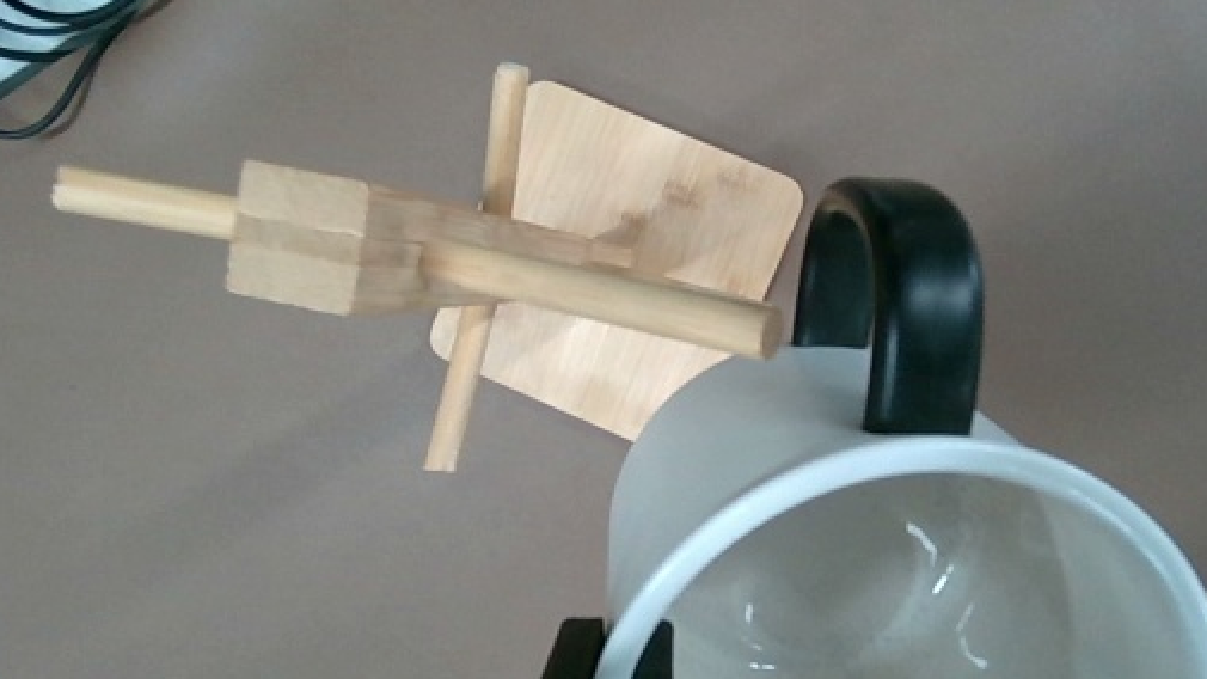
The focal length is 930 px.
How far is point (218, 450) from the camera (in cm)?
53.4
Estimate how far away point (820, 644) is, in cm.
21.7
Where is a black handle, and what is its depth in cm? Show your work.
Location: (892, 261)
Edges: (884, 431), (892, 181)
Size in pixels = √((892 − 884)² + (431 − 181)²) = 250 px
Actual size ≈ 4.0 cm
Depth = focal length × actual size / size in pixels = 930 × 4.0 / 250 = 14.9 cm
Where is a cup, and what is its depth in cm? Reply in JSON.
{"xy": [883, 577], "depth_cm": 21.5}
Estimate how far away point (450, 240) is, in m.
0.197
